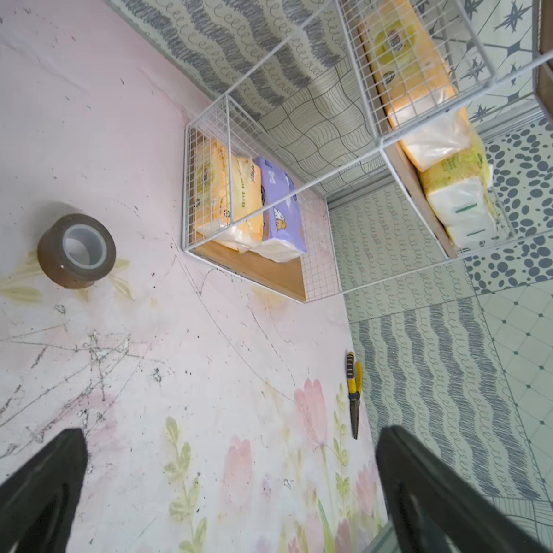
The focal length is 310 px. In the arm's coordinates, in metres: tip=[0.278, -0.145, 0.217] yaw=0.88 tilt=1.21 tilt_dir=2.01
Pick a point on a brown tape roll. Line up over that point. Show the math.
Brown tape roll: pixel (76, 246)
Going straight down, the gripper lands at: (12, 457)
Offset right in the picture ≈ -0.006 m (measured in the arm's xy plane; from this camera angle, the point appears right of the landing spot)
Offset up in the picture ≈ 0.147 m
Picture right, in the arm's axes = (cos(yaw), sin(yaw)) = (cos(0.88), sin(0.88)) = (0.637, 0.771)
Picture up, in the arm's axes = (-sin(yaw), cos(yaw)) = (-0.771, 0.637)
Move = offset right × picture right + offset up × picture up = -0.006 × (0.637, 0.771) + 0.147 × (-0.771, 0.637) = (-0.117, 0.089) m
Target = tip + move = (0.278, -0.145) + (-0.117, 0.089) = (0.161, -0.056) m
Length of the move = √((-0.117)² + 0.089²) = 0.147 m
Lined up already (within 0.02 m)? 0.147 ≥ 0.02, so no
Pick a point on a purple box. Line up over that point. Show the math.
Purple box: pixel (282, 246)
Going straight down, the gripper lands at: (12, 457)
Offset right in the picture ≈ 0.258 m
Offset up in the picture ≈ 0.260 m
Picture right, in the arm's axes = (cos(yaw), sin(yaw)) = (cos(0.88), sin(0.88)) = (0.637, 0.771)
Picture up, in the arm's axes = (-sin(yaw), cos(yaw)) = (-0.771, 0.637)
Move = offset right × picture right + offset up × picture up = 0.258 × (0.637, 0.771) + 0.260 × (-0.771, 0.637) = (-0.036, 0.365) m
Target = tip + move = (0.278, -0.145) + (-0.036, 0.365) = (0.242, 0.220) m
Length of the move = √((-0.036)² + 0.365²) = 0.367 m
Lined up already (within 0.02 m)? 0.367 ≥ 0.02, so no
